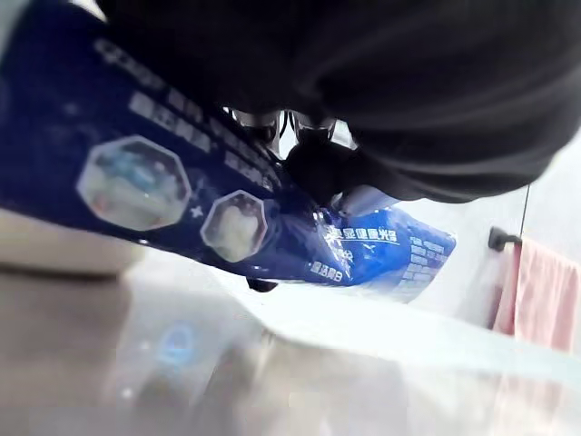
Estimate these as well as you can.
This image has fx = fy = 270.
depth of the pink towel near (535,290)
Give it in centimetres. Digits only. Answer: 67.7
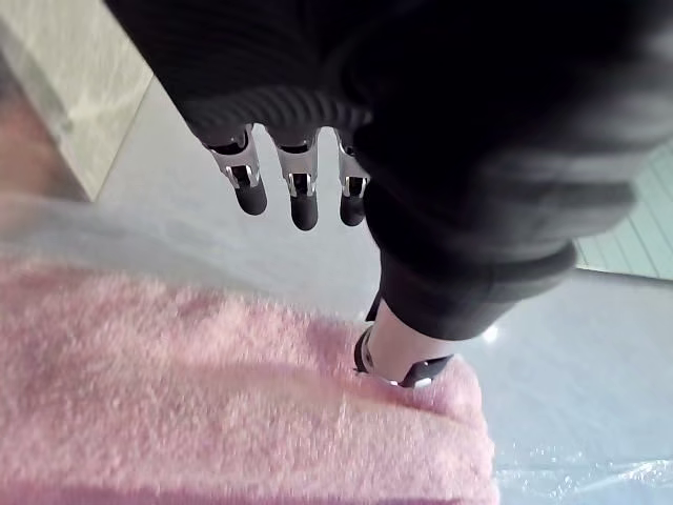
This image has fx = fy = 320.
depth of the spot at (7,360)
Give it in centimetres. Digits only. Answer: 11.4
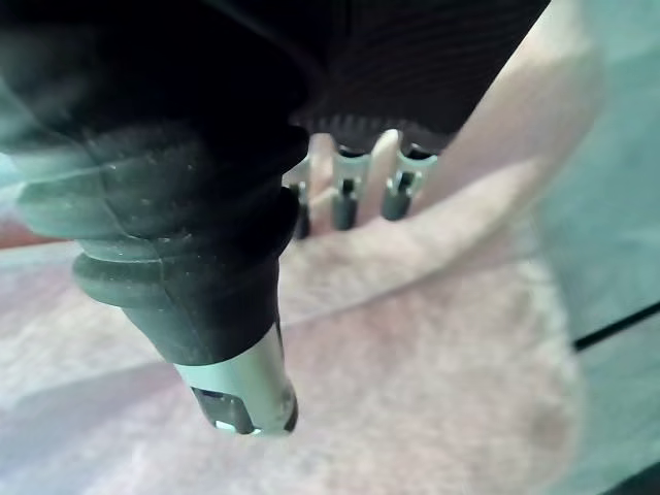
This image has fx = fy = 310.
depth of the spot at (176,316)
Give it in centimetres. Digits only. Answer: 6.2
